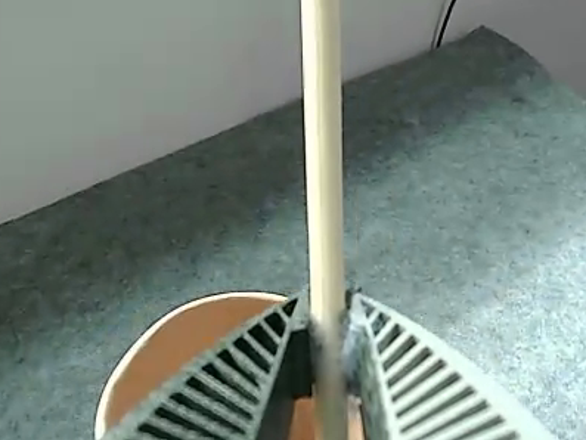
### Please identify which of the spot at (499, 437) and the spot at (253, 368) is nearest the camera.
spot at (499, 437)

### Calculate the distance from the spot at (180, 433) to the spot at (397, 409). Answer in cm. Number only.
3.1

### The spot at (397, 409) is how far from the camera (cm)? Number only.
9.8

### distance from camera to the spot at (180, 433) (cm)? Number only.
9.6

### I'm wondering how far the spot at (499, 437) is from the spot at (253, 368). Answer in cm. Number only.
4.2

